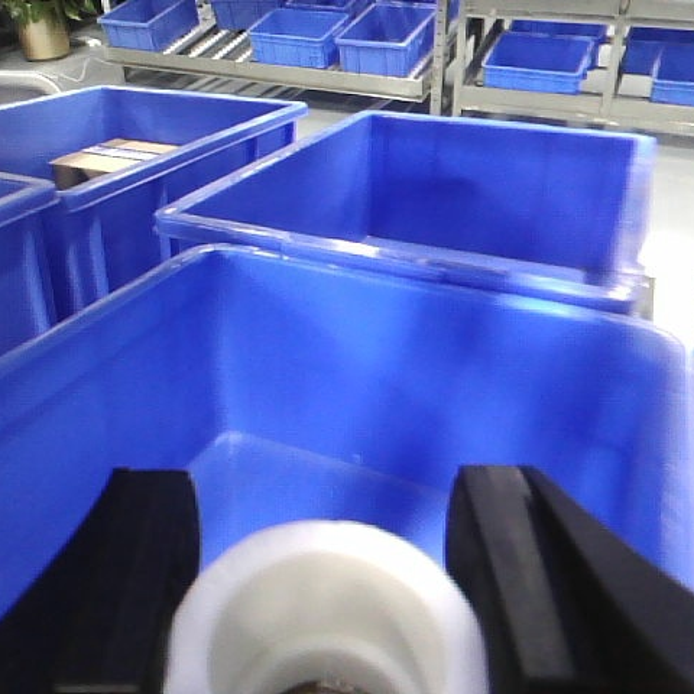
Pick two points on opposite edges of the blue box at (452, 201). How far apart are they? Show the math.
True size ≈ 34.6 cm
Edges: (234, 174), (646, 226)
Size in the image = √((646 - 234)² + (226 - 174)²) = 415 px
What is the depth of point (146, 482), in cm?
10.1
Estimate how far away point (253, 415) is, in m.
0.55
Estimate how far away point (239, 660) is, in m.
0.10
